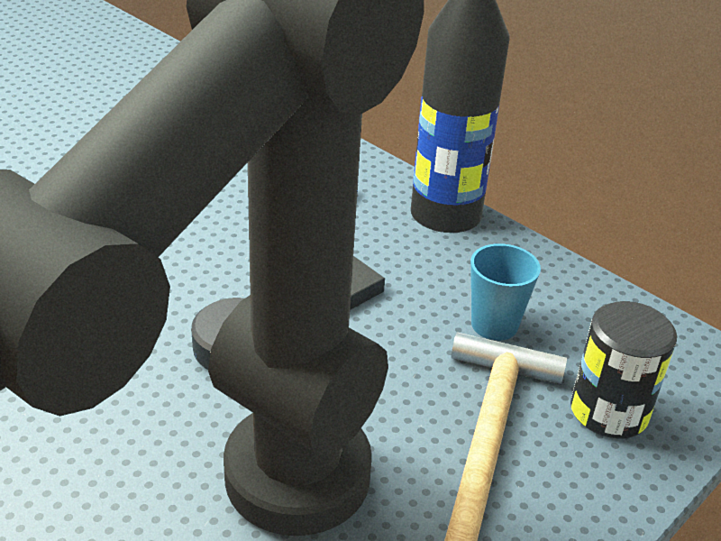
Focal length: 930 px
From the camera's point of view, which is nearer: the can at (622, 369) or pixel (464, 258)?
The can at (622, 369).
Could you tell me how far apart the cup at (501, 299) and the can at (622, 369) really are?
15.3 centimeters.
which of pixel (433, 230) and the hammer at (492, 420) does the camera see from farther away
Pixel (433, 230).
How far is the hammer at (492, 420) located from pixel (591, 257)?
154.8 centimeters.
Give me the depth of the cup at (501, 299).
91.8 centimeters.
